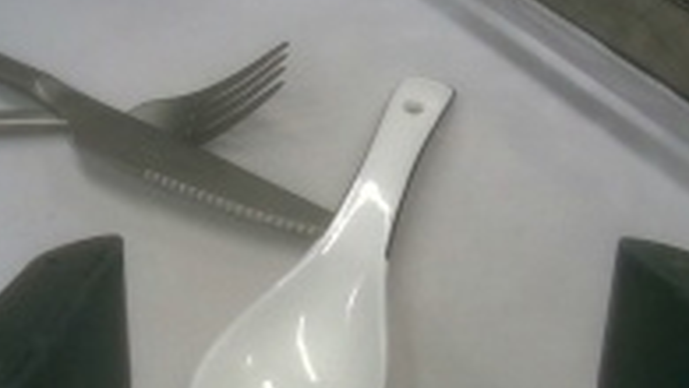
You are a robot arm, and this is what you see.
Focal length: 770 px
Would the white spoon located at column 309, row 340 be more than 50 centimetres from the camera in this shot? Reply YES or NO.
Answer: NO
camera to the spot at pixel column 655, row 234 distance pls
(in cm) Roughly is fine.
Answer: 21
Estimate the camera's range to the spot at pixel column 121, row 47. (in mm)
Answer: 266
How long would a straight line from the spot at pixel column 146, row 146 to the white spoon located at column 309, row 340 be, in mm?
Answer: 80
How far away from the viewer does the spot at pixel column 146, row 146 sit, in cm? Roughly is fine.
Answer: 23
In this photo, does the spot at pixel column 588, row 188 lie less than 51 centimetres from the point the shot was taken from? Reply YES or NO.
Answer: YES
